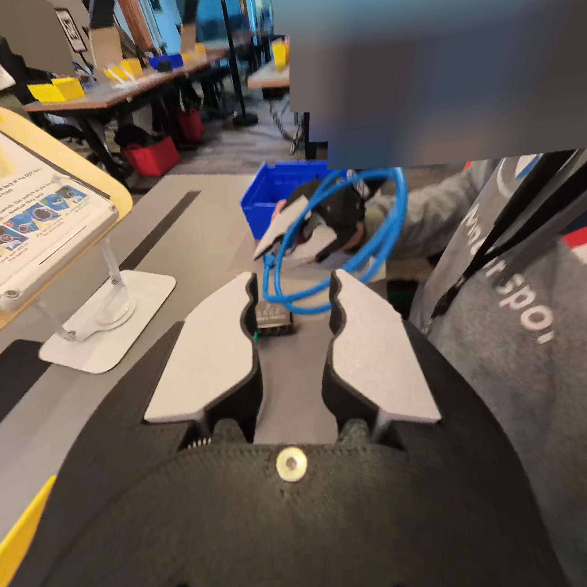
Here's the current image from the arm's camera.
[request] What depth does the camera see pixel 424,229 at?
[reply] The camera is 42.4 cm from pixel 424,229.
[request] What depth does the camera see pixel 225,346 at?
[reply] The camera is 8.1 cm from pixel 225,346.
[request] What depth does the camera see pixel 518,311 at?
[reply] The camera is 24.3 cm from pixel 518,311.
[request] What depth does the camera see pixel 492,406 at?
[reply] The camera is 25.0 cm from pixel 492,406.
